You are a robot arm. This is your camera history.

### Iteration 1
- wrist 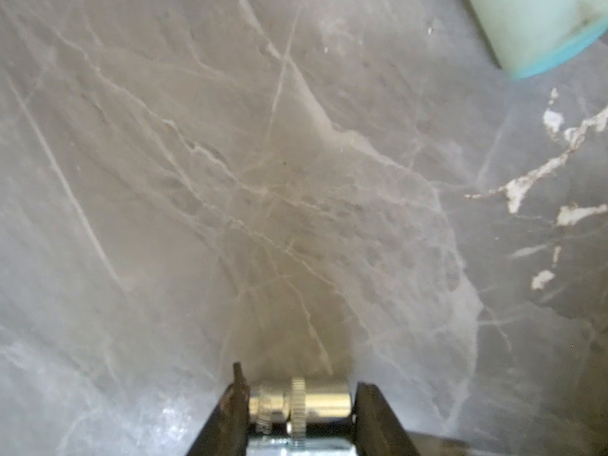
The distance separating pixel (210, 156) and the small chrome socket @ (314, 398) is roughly seventy-one millimetres.
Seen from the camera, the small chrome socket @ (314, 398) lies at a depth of ninety-four millimetres.
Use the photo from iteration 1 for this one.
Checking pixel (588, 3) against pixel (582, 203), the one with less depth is pixel (588, 3).

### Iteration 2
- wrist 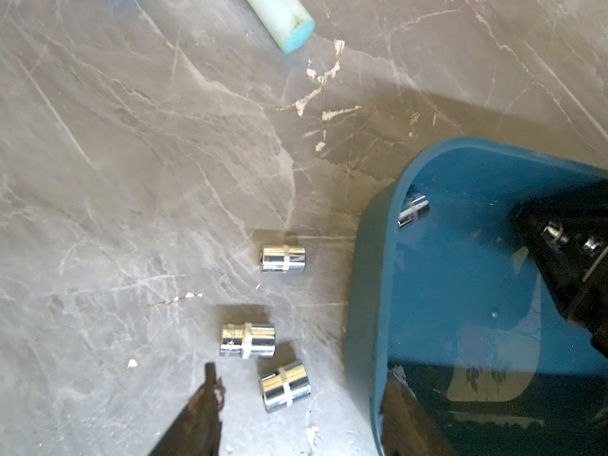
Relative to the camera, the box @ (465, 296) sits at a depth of two hundred thirty-one millimetres.
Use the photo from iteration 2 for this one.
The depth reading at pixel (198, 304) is one hundred eighty-eight millimetres.
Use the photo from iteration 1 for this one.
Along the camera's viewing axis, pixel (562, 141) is one hundred four millimetres out.
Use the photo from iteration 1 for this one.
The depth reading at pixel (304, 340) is one hundred five millimetres.
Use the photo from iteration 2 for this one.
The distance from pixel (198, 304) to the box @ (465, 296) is one hundred seventy-two millimetres.
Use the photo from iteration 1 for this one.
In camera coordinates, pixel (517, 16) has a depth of eighty-three millimetres.
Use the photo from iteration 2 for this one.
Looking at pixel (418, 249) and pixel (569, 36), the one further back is pixel (569, 36).
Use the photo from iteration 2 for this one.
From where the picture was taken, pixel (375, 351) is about one hundred forty-three millimetres away.
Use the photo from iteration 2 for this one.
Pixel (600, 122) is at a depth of two hundred eighty-three millimetres.
